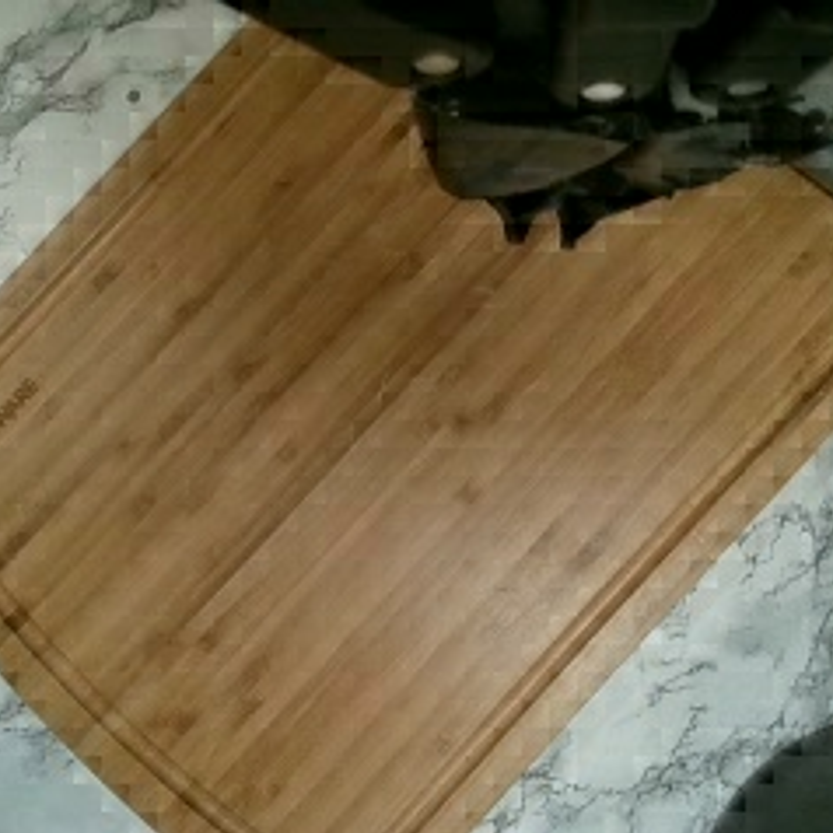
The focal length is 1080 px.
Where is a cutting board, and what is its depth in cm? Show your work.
Location: (386, 456)
Edge pixels: (119, 165), (638, 635)
Apparent size = √((638 − 119)² + (635 − 165)²) = 700 px
Real size ≈ 29.0 cm
Distance from the camera = focal length × real size ÷ apparent size = 1080 × 29.0 ÷ 700 = 44.7 cm
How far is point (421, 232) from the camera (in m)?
0.450
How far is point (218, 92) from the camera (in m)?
0.466
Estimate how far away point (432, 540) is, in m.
0.436
